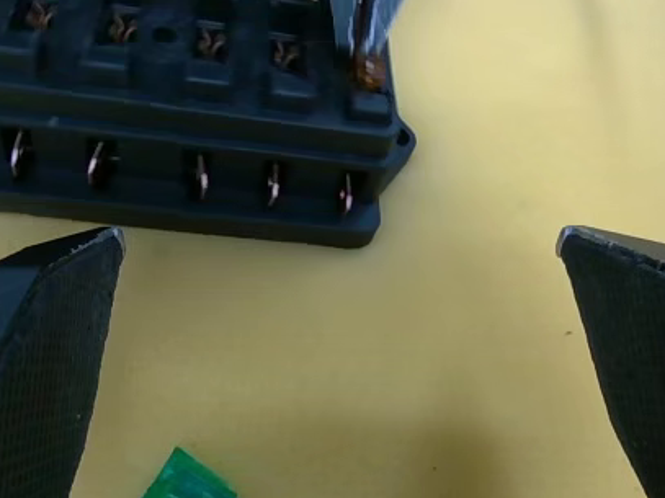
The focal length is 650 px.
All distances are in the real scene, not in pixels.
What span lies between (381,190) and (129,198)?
0.050 meters

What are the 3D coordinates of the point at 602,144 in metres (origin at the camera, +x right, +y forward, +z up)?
(0.065, 0.161, 0.026)

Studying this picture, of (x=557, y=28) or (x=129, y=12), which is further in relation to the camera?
(x=557, y=28)

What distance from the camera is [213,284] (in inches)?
5.04

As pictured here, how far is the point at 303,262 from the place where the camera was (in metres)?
0.133

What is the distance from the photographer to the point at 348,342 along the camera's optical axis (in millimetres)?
127

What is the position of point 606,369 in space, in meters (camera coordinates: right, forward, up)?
(0.037, 0.093, -0.016)

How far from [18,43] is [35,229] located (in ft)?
0.125

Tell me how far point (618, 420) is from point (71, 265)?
0.074m

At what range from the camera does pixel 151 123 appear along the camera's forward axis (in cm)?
11.4

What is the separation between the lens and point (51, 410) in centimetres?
7.2

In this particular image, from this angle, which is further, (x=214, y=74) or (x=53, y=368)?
(x=214, y=74)

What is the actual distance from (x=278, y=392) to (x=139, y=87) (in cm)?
6.1

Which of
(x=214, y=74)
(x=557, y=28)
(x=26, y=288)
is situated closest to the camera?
(x=26, y=288)

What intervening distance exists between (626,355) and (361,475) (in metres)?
0.050

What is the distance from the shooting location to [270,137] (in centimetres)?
11.7

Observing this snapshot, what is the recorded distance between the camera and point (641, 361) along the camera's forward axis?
0.084m

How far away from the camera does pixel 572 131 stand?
0.529 feet

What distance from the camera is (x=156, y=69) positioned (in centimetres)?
11.4

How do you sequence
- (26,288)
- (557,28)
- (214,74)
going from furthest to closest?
(557,28) → (214,74) → (26,288)

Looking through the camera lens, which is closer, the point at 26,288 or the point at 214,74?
the point at 26,288

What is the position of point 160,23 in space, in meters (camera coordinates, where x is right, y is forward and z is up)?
(-0.033, 0.119, 0.043)

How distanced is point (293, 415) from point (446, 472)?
0.028m
